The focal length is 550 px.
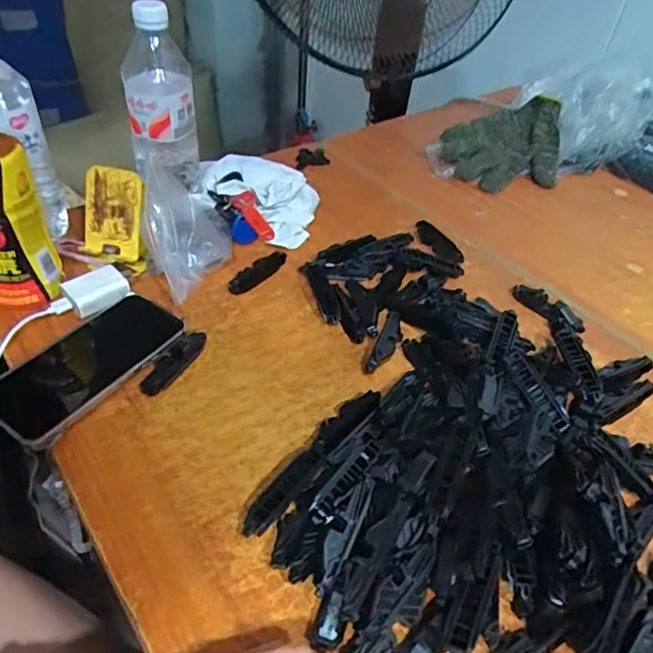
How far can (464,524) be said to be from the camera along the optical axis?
0.360m

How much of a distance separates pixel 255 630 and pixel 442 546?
0.421ft

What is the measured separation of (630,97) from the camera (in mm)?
728

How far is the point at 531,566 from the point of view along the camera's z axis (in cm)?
35.6

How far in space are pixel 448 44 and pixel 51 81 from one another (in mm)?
1233

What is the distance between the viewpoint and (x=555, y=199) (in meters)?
0.746

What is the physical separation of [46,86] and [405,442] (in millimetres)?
1576

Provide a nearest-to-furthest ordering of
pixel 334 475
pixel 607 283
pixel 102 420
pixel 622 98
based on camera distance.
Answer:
pixel 334 475 < pixel 102 420 < pixel 607 283 < pixel 622 98

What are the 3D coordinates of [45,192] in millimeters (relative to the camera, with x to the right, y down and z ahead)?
(-306, -147, 599)

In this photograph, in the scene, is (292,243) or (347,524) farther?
(292,243)

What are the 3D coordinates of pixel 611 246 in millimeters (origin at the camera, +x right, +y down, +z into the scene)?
(349, -98, 674)

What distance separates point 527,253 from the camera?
0.656 meters

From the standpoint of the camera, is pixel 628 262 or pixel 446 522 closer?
pixel 446 522

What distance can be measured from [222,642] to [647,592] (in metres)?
0.276

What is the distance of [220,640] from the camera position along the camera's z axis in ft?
1.097

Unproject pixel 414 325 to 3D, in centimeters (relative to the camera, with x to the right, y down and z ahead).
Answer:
(8.7, -0.1, 53.9)

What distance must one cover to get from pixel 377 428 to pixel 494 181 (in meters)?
0.471

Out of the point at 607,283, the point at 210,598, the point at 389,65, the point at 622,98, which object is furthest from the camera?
the point at 389,65

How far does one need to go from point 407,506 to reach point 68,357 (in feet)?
1.320

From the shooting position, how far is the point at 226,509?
39.8 centimetres

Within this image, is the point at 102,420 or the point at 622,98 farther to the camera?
the point at 622,98

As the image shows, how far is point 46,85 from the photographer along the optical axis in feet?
4.990

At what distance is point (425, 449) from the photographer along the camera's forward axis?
0.404 meters
